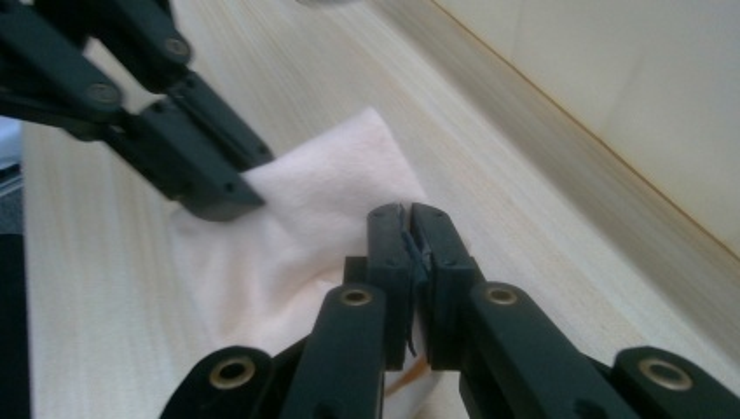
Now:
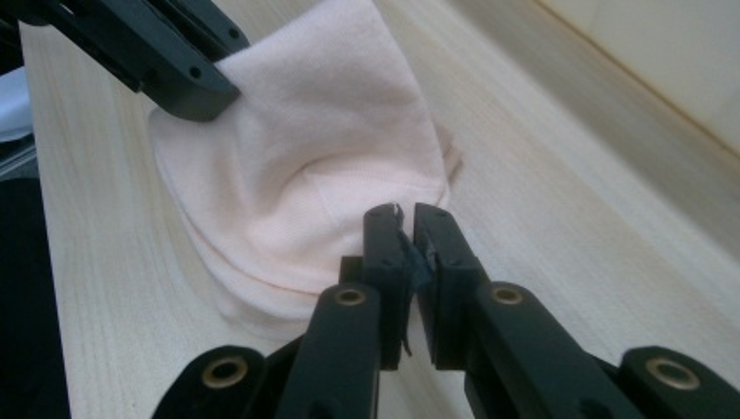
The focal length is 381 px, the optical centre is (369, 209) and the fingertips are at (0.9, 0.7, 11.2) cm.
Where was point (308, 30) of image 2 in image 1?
[322, 147]
